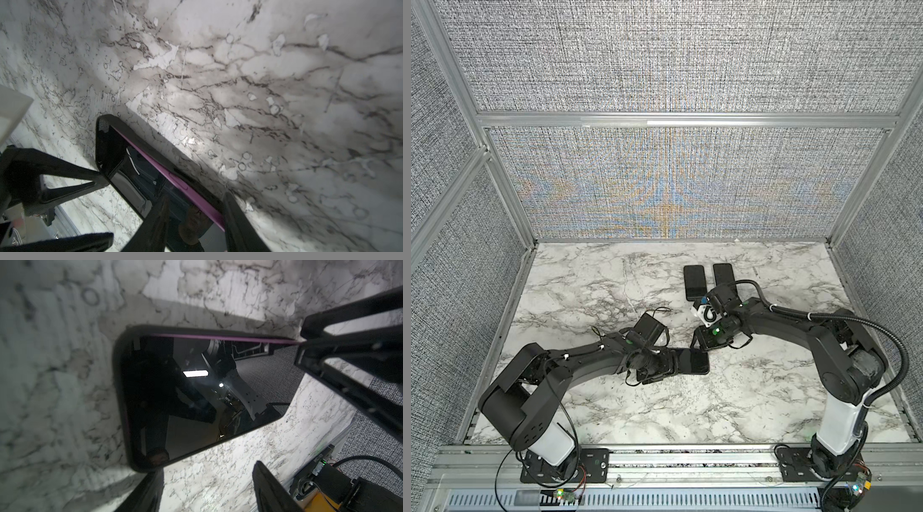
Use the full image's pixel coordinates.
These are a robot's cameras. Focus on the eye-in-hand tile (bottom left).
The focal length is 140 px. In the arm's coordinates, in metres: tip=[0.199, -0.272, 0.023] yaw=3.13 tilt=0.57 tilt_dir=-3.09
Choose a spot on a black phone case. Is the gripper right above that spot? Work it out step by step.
Black phone case: at (119, 395)
Where the gripper would land: (194, 454)
Error right in the picture ≈ -0.037 m
Error up in the picture ≈ 0.056 m
Picture right, in the arm's axes = (cos(yaw), sin(yaw)) = (cos(3.13), sin(3.13)) = (-1.000, 0.012)
Picture up, in the arm's axes = (-sin(yaw), cos(yaw)) = (-0.012, -1.000)
Move = error right × picture right + error up × picture up = -0.037 × (-1.000, 0.012) + 0.056 × (-0.012, -1.000) = (0.036, -0.056) m
Target = tip + move = (0.199, -0.272) + (0.036, -0.056) = (0.235, -0.328) m
Length of the move = √(0.036² + (-0.056)²) = 0.067 m
Lined up (within 0.02 m)? 0.067 ≥ 0.02, so no
